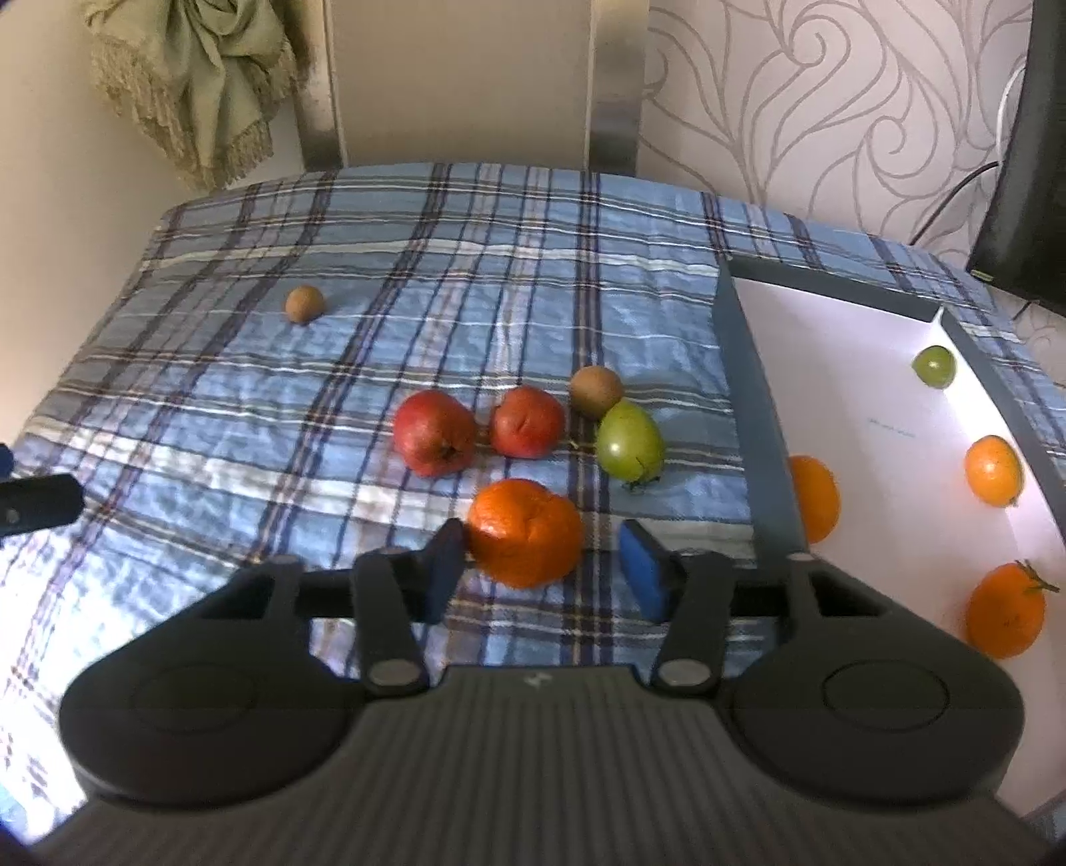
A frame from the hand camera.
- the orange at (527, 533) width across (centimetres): 4.0
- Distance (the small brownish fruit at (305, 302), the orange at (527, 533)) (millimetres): 210
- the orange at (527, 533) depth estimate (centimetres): 15.1
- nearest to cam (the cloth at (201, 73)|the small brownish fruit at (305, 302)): small brownish fruit
